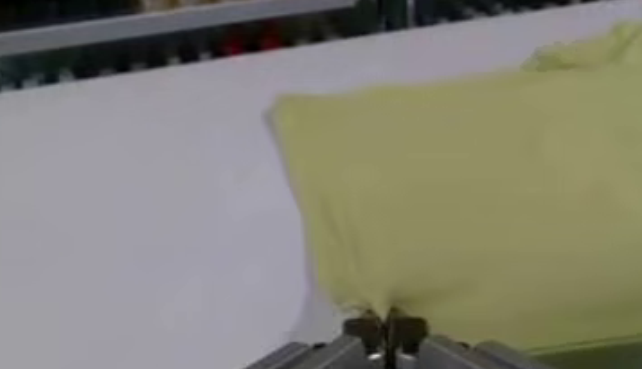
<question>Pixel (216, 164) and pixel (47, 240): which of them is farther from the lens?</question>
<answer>pixel (216, 164)</answer>
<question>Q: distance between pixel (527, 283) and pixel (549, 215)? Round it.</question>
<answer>8 cm</answer>
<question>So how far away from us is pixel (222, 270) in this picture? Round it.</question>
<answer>39 cm</answer>
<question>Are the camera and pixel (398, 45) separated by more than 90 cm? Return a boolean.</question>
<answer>false</answer>
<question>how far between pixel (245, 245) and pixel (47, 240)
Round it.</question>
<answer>15 cm</answer>
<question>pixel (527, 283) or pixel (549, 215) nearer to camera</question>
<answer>pixel (527, 283)</answer>
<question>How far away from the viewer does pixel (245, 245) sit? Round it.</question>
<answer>41 cm</answer>
